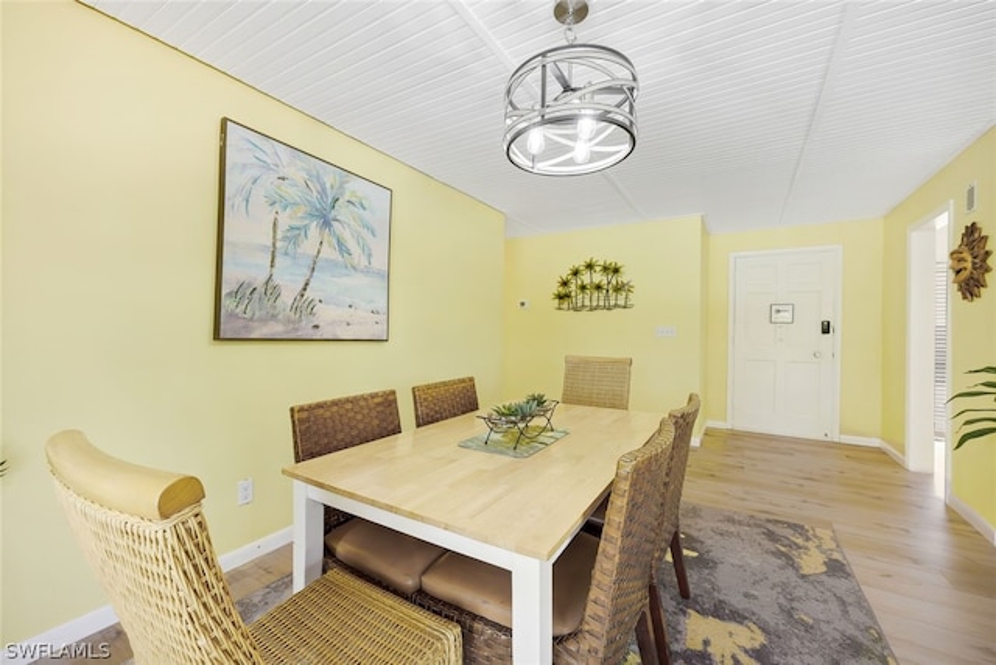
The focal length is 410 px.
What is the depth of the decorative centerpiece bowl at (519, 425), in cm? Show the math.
Endpoints: (485, 435), (554, 412)
True size ≈ 30.3 cm
Size in pixels = √((554 − 485)² + (435 − 412)²) = 73 px
Depth = focal length × true size ÷ size in pixels = 410 × 30.3 ÷ 73 = 170.2 cm
